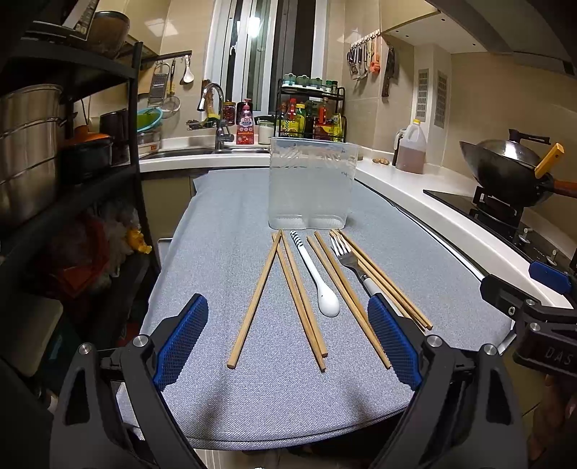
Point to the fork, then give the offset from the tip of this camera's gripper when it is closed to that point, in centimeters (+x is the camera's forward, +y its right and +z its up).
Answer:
(348,258), offset (17.9, 8.6, 0.0)

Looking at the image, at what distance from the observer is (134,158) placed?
64.6 centimetres

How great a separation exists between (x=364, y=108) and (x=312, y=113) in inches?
13.16

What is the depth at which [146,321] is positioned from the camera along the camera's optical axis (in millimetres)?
182

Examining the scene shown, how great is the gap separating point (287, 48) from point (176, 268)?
153.1cm

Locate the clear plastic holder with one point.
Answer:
(311, 184)

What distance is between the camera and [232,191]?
0.552 metres

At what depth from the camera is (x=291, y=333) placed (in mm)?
196

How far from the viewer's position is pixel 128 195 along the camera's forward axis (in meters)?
0.703

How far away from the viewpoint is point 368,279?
0.257m

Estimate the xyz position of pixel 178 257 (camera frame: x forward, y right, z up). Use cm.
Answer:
(28.6, -15.7, -3.3)

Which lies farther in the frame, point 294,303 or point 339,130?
point 339,130

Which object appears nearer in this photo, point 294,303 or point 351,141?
point 294,303

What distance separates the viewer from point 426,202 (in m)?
0.439

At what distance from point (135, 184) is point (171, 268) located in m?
0.654

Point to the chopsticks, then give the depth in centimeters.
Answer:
[254, 301], 22.5 centimeters

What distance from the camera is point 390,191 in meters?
0.546

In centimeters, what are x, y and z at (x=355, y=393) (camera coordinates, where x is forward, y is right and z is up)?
(13.8, 5.3, -12.7)

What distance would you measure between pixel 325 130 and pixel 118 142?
1.075 metres

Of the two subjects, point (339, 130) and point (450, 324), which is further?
point (339, 130)

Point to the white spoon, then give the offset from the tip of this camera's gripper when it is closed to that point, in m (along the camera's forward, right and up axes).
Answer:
[317,281], offset (0.121, 0.034, -0.020)
